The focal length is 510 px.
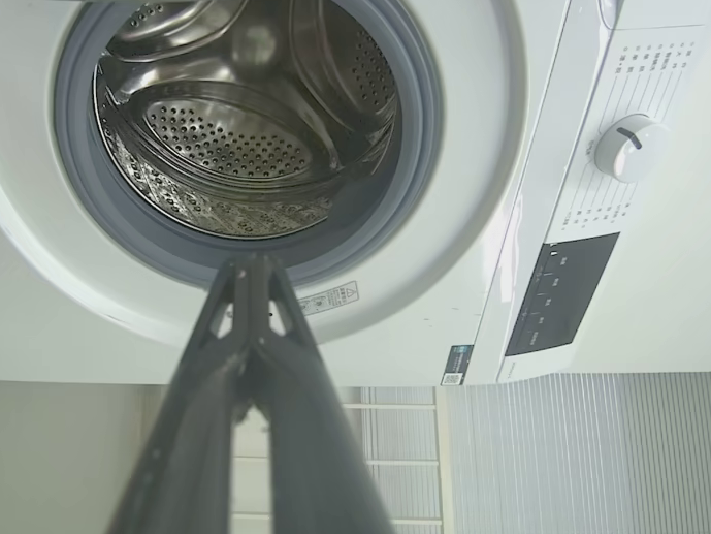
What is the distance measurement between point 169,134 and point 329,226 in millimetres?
429

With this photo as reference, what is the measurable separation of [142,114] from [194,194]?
1.170 ft

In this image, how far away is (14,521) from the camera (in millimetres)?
873

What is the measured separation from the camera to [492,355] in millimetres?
631

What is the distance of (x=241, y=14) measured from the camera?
2.340ft

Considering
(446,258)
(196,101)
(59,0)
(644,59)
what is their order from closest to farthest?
(59,0), (644,59), (446,258), (196,101)

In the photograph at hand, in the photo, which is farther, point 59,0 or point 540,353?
point 540,353

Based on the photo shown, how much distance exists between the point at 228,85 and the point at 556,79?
51.6 cm

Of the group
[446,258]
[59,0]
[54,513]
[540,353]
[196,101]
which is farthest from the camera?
[54,513]

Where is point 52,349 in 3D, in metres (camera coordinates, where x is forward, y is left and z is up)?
(0.539, 0.347, -0.097)

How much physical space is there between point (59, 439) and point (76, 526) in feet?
0.854

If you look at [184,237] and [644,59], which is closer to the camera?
[644,59]

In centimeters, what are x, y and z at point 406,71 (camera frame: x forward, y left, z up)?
(42.5, -4.1, 16.1)

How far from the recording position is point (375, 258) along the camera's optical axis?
530 mm

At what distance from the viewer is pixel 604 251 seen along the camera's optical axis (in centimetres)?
56.9

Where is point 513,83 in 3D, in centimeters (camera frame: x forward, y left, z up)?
(43.6, -12.7, 15.1)

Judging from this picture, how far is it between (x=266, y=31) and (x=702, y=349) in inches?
28.35

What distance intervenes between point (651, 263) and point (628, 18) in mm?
283

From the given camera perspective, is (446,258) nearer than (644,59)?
No

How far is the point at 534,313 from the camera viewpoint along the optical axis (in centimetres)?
60.1

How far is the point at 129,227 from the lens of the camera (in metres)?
0.482

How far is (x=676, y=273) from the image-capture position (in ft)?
2.023

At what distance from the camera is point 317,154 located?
0.863 m
